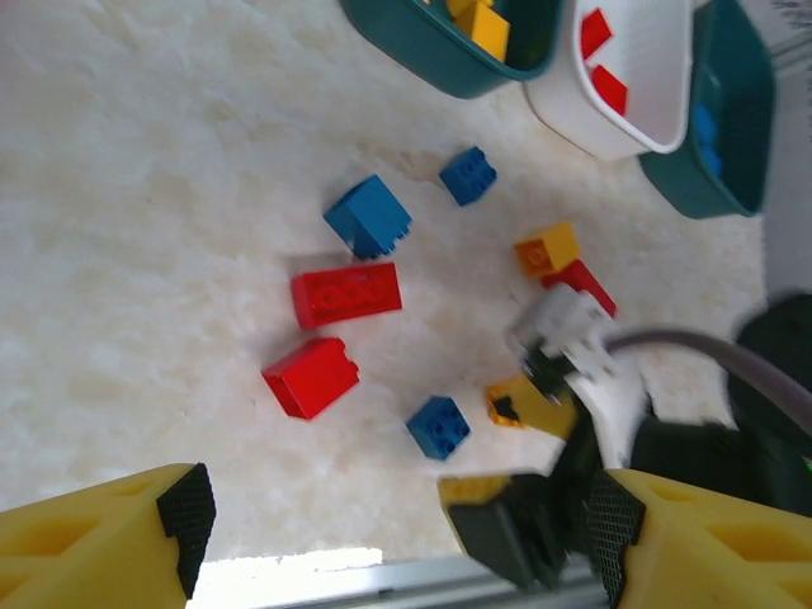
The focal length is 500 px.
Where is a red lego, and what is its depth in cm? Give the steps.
Pixel: (317, 373)
Endpoints: (279, 400), (345, 357)
Apparent size = √((345 − 279)² + (400 − 357)²) = 79 px
Actual size ≈ 4.4 cm
Depth = focal length × actual size / apparent size = 500 × 4.4 / 79 = 27.8 cm
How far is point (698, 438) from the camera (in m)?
0.217
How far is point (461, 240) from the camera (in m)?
0.384
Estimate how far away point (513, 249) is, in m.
0.415
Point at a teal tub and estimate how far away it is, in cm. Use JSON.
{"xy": [415, 32], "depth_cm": 32.7}
